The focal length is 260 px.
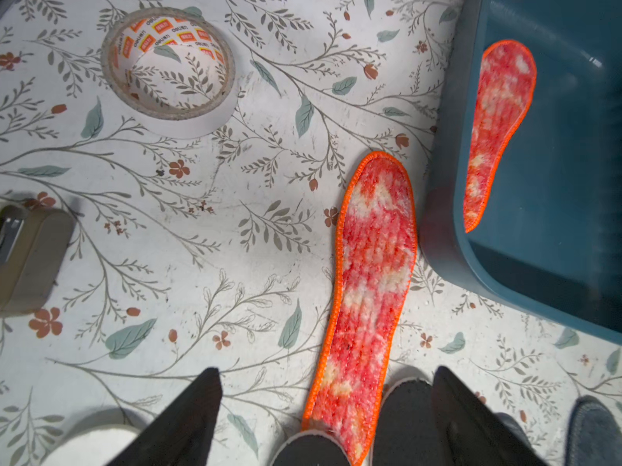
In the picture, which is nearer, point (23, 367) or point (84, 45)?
point (23, 367)

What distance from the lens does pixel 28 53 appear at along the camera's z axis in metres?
0.205

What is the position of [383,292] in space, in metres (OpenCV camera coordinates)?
(0.060, 0.046, 0.212)

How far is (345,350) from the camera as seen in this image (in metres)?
0.199

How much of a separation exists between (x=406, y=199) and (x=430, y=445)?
18.9 centimetres

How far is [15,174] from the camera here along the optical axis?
0.190 m

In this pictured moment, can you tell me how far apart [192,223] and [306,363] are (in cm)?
13.3

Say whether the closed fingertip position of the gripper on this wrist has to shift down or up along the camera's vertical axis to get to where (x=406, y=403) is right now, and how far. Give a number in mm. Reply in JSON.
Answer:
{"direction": "down", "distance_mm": 76}

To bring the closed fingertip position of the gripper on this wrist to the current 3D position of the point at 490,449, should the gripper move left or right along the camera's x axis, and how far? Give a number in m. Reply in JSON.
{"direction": "right", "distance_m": 0.038}

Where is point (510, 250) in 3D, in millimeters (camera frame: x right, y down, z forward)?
(195, 16, 246)

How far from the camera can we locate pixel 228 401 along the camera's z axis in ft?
0.615

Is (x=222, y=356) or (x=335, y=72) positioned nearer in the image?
(x=222, y=356)

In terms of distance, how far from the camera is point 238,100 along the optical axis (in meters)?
0.229

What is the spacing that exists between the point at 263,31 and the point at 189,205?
168 millimetres

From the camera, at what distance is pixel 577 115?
0.293m

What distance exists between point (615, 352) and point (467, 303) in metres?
0.180

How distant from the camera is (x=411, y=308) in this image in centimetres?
22.4

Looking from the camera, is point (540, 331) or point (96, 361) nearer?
point (96, 361)

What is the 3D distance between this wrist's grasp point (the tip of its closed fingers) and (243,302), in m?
0.119

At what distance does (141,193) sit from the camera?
0.662 ft

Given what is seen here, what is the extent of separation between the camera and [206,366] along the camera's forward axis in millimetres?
189

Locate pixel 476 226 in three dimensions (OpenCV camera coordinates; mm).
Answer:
(156, -6, 239)

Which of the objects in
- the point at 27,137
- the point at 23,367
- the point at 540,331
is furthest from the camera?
the point at 540,331

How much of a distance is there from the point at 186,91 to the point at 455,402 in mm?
260

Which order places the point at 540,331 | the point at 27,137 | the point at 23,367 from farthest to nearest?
1. the point at 540,331
2. the point at 27,137
3. the point at 23,367

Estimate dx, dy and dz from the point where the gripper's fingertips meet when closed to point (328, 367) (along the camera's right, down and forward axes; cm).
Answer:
(0.8, 4.4, 10.1)

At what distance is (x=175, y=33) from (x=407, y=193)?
0.232 metres
